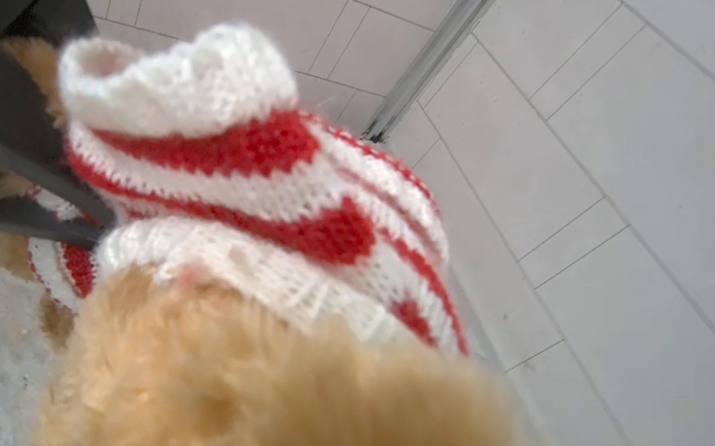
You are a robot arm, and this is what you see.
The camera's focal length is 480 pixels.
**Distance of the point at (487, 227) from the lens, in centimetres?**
Depth: 71.6 centimetres.

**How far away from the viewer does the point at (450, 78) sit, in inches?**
30.8 inches.

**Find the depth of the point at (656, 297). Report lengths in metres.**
It's about 0.574 metres away.

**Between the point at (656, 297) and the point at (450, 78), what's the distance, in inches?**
Somewhere around 14.7 inches.

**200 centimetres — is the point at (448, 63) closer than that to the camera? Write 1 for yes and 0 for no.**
1

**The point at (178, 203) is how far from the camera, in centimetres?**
Roughly 8.5 centimetres from the viewpoint.

